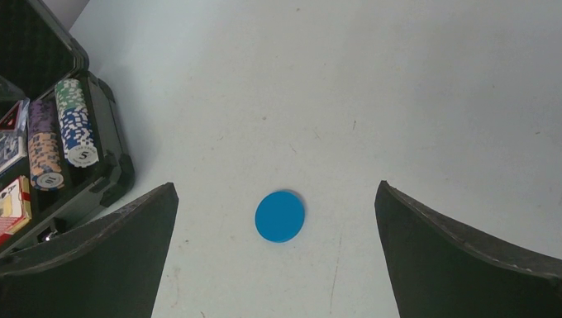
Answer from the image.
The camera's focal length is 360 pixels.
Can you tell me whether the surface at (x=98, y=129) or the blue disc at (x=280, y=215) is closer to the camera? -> blue disc at (x=280, y=215)
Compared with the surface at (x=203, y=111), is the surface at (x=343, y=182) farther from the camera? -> No.
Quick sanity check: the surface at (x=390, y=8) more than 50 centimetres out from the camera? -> No.
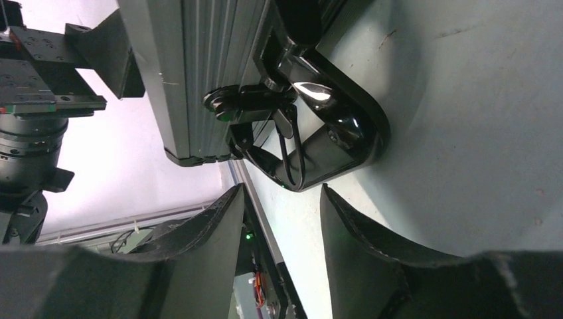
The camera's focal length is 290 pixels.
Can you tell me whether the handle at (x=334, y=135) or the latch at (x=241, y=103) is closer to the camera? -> handle
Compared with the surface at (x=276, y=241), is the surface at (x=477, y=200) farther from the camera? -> No.
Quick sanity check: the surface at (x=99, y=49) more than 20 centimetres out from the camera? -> Yes.
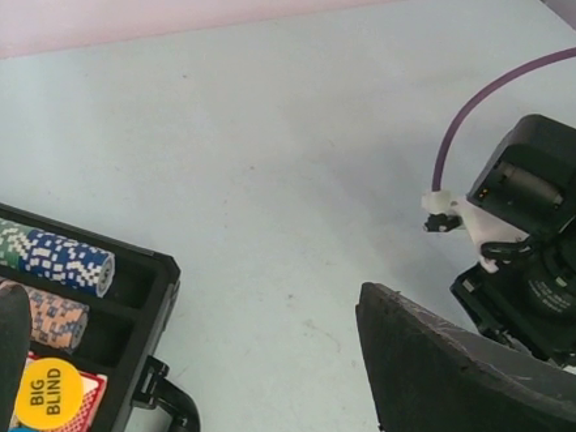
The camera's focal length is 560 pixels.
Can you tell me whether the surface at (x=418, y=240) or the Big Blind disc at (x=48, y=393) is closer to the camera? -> Big Blind disc at (x=48, y=393)
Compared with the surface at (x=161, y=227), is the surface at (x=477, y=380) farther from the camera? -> No.
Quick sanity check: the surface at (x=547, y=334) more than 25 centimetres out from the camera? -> Yes.
